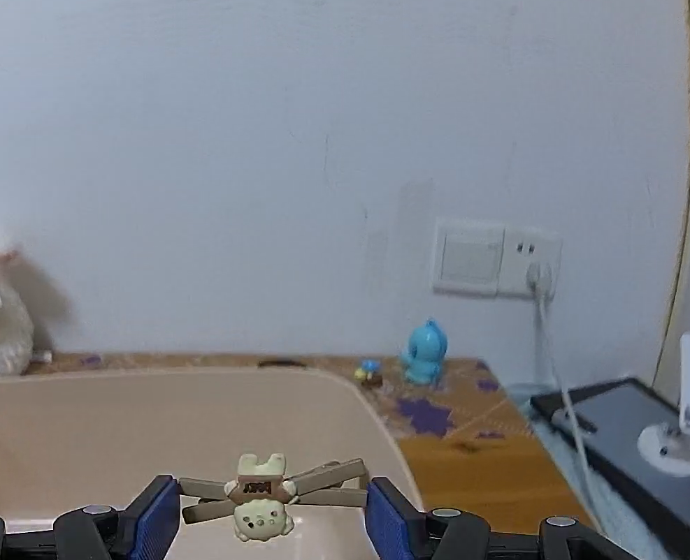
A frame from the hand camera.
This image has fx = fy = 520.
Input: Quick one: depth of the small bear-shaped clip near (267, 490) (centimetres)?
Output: 13.1 centimetres
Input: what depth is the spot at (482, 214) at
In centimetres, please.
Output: 61.8 centimetres
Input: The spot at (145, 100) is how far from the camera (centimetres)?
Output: 54.2 centimetres
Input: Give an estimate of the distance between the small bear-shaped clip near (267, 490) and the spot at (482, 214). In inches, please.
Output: 21.2 inches
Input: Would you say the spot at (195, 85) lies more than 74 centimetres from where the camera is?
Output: no
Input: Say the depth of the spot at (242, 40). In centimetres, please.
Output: 53.8 centimetres
